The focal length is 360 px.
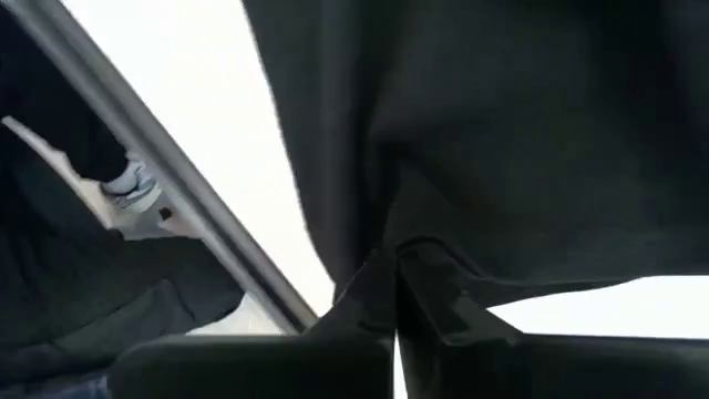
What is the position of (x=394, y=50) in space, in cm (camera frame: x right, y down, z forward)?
(1.3, -5.0, 11.7)

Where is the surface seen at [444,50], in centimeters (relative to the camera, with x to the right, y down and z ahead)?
(2.8, -4.8, 11.4)

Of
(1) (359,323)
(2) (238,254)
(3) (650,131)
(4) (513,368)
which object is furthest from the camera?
(2) (238,254)

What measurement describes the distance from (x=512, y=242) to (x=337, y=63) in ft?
0.290

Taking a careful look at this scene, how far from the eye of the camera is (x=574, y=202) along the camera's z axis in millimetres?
122

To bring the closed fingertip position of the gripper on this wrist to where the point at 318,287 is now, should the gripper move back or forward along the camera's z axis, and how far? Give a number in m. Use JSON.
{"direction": "forward", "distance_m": 0.045}

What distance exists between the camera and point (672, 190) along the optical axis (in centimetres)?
11.3

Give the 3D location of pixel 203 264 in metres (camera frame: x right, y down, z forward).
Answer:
(-0.236, 0.097, 0.553)

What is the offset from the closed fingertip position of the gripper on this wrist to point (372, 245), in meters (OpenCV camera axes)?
(-0.004, -0.002, 0.028)

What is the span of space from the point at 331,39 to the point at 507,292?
110mm

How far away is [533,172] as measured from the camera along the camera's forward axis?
122 millimetres

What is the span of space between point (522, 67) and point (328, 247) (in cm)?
9.4

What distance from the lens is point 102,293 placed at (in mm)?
502

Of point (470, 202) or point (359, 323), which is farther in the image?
point (470, 202)

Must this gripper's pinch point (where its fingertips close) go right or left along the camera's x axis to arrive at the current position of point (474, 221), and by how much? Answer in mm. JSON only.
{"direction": "right", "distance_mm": 33}

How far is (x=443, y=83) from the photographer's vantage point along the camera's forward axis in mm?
118

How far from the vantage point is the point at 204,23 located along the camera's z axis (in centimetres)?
12.9

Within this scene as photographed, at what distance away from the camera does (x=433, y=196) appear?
0.435 ft

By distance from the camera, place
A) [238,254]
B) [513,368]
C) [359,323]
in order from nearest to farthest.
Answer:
[513,368] → [359,323] → [238,254]

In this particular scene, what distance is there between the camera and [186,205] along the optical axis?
0.498 ft

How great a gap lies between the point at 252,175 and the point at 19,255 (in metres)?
0.586

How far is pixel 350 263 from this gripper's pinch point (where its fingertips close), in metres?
0.036

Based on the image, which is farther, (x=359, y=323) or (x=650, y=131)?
(x=650, y=131)

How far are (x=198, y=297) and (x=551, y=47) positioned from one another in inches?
21.71

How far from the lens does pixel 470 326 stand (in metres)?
0.060

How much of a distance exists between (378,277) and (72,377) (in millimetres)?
648
